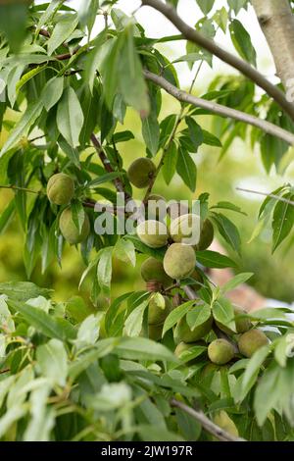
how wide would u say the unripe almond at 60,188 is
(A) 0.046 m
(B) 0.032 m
(B)

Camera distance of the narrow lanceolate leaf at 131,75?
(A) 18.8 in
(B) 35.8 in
(B)

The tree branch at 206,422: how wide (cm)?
1.0 cm

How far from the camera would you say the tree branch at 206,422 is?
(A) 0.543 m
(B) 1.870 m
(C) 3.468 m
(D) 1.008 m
(D)

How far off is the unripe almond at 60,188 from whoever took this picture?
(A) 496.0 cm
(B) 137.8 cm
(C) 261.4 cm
(B)

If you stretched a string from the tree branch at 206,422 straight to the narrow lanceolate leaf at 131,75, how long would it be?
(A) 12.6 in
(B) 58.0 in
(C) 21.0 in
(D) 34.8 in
(A)

